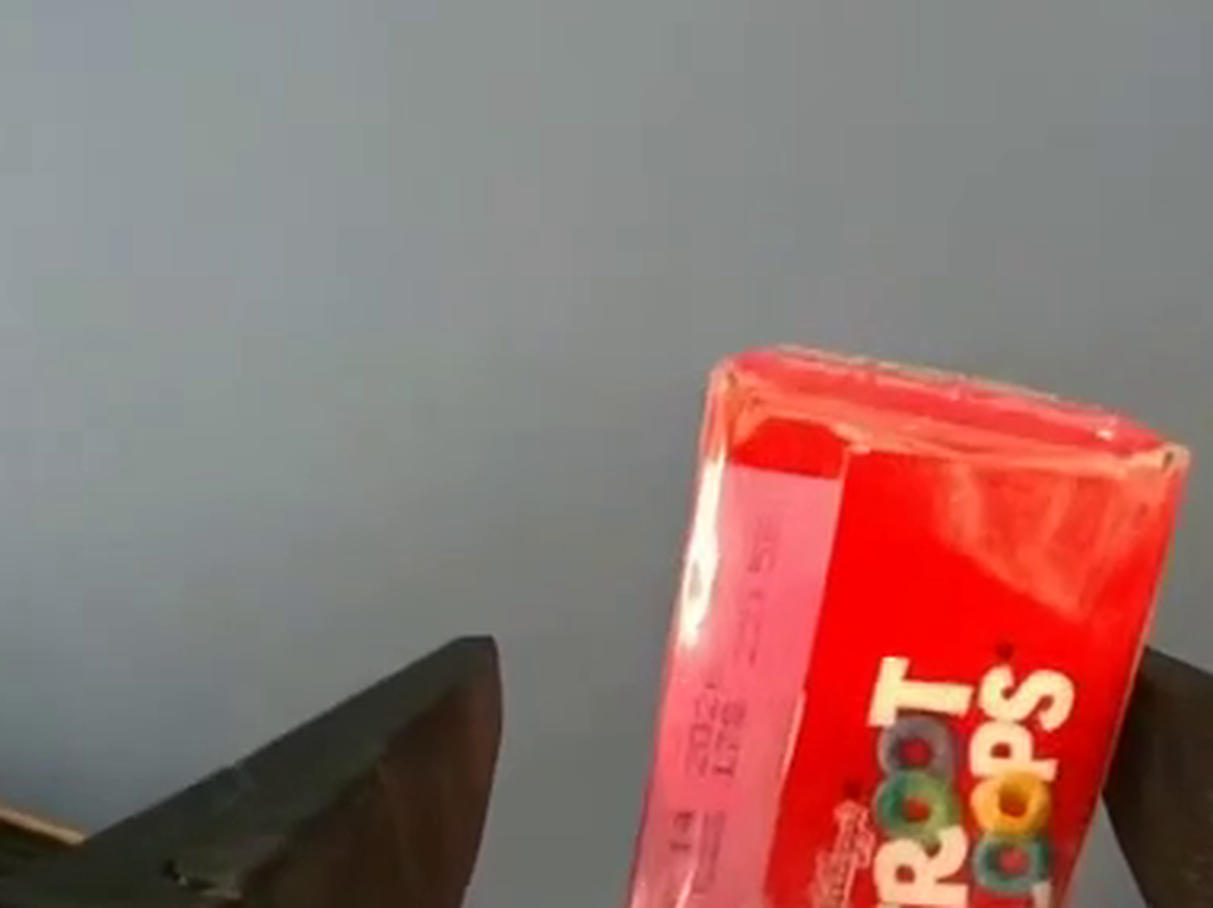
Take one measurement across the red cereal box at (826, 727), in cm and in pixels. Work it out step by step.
Actual size ≈ 3.9 cm
Edges: (665, 699), (1102, 776)
Size in pixels = √((1102 − 665)² + (776 − 699)²) = 444 px
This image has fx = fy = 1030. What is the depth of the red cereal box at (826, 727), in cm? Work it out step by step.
Depth = focal length × actual size ÷ size in pixels = 1030 × 3.9 ÷ 444 = 9.0 cm
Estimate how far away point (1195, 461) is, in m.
0.205
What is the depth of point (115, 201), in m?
0.203
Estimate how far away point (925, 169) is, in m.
0.198
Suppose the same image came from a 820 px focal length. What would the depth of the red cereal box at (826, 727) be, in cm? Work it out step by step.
Depth = focal length × actual size ÷ size in pixels = 820 × 3.9 ÷ 444 = 7.2 cm
